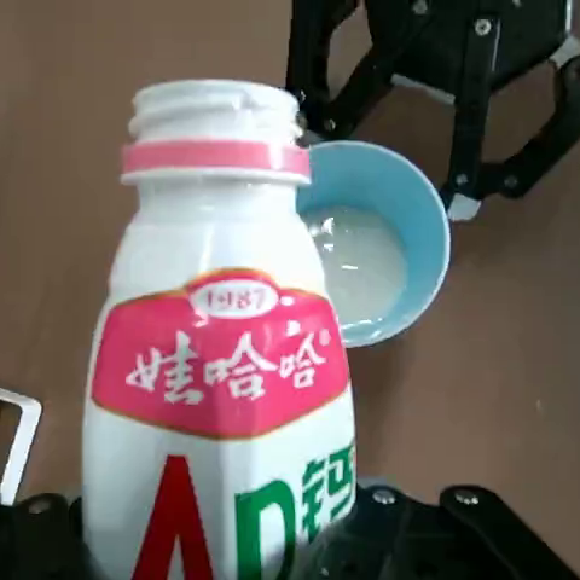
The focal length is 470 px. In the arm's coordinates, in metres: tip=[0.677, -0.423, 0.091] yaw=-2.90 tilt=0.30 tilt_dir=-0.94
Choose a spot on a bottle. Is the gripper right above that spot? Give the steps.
Bottle: pixel (221, 399)
Spot straight below the gripper: (280, 419)
Gap right in the image ≈ 0.010 m, after correcting for the viewing angle (in raw pixels, the point is left of the landing spot)
Gap up in the image ≈ 0.020 m
Image right, in the arm's axes = (cos(yaw), sin(yaw)) = (cos(-2.90), sin(-2.90)) = (-0.971, -0.239)
Image up, in the arm's axes = (-sin(yaw), cos(yaw)) = (0.239, -0.971)
Move = gap right * image right + gap up * image up = 0.010 * (-0.971, -0.239) + 0.020 * (0.239, -0.971) = (-0.005, -0.022) m
Goal = tip + move = (0.677, -0.423) + (-0.005, -0.022) = (0.672, -0.445) m
Length of the move = sqrt((-0.005)^2 + (-0.022)^2) = 0.023 m
Lined up (within 0.02 m)? 0.023 >= 0.02, so no
